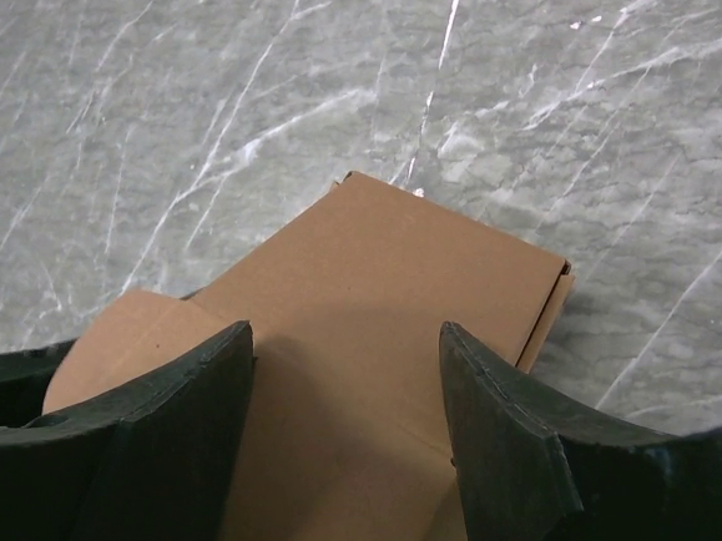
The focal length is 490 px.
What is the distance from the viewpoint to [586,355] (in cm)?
23.9

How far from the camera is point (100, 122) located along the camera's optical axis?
14.97 inches

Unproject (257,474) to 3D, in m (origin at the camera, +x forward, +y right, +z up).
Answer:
(0.137, -0.029, -0.057)

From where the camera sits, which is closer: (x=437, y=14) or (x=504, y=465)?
(x=504, y=465)

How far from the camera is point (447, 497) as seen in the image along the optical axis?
0.431 ft

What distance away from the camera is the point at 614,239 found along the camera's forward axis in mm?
242

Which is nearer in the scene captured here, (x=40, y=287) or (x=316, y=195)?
(x=316, y=195)

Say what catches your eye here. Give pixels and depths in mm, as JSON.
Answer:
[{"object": "plain brown cardboard paper box", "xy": [390, 278], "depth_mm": 186}]

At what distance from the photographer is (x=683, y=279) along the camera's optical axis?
0.750ft

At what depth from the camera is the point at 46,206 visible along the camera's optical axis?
1.279 feet

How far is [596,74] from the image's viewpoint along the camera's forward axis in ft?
0.836

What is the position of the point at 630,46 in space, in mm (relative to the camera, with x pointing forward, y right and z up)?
(251, 139, 115)

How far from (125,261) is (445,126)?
0.242 metres

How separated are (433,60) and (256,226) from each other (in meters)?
0.148

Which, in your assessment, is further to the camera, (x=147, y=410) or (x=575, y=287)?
(x=575, y=287)

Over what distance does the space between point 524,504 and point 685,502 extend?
3.3cm

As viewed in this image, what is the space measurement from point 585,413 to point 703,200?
20.3 cm

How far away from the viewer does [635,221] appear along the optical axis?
0.785ft
